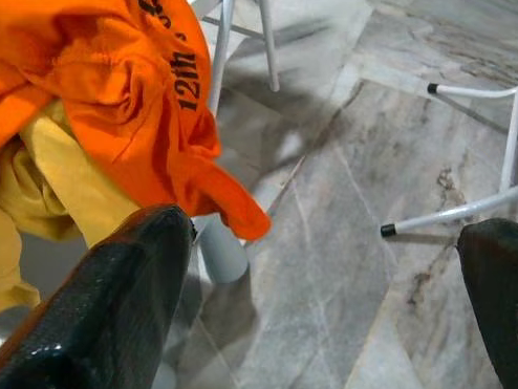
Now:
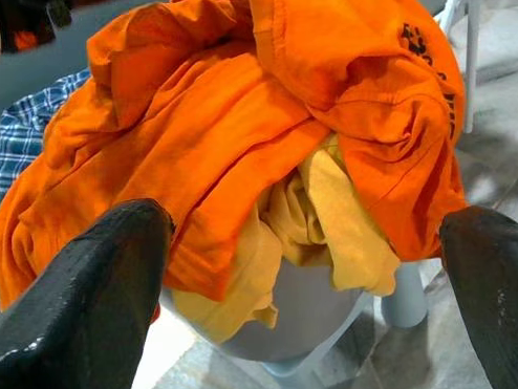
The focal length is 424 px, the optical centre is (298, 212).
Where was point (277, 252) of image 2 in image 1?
[7, 229]
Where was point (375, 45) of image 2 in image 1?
[79, 2]
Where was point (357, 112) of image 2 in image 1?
[73, 75]
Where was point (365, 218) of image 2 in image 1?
[104, 182]
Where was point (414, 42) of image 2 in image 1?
[147, 1]
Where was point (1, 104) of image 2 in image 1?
out of view
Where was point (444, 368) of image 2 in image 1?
[267, 312]
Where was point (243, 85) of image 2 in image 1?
out of view
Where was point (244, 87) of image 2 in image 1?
out of view
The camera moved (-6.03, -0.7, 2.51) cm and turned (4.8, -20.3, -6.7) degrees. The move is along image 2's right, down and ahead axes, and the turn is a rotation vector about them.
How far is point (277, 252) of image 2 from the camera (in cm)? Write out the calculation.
In image 1: (7, 229)
Lens distortion: small
Without the rotation = (7, 229) rotated by (-4.8, 20.3, 6.7) degrees = (188, 239)
Disparity in x = 188 - 277 = -89 px
Pixels from centre = 188 - 298 = -110 px
Depth = (focal length * move right - pixels from centre * move ahead) / disparity = (424 * (-6.03) - (-110) * 2.51) / (-89) = (-2556.72 - (-276.1)) / (-89) = -2280.62 / (-89) = 25.6 cm
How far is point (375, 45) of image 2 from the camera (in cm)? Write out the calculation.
In image 1: (79, 2)
Lens distortion: small
Without the rotation = (79, 2) rotated by (-4.8, 20.3, 6.7) degrees = (270, 49)
Disparity in x = 270 - 375 = -105 px
Pixels from centre = 270 - 298 = -28 px
Depth = (focal length * move right - pixels from centre * move ahead) / disparity = (424 * (-6.03) - (-28) * 2.51) / (-105) = (-2556.72 - (-70.28)) / (-105) = -2486.44 / (-105) = 23.7 cm
